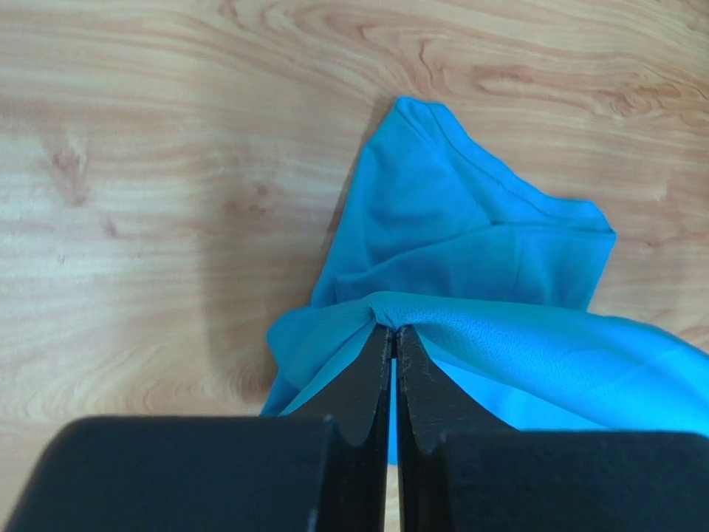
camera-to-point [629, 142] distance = 14.4 inches
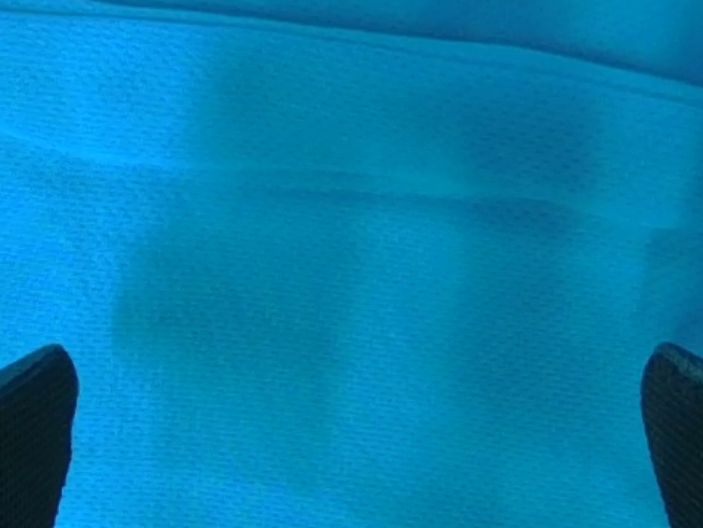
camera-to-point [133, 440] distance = 7.1 inches
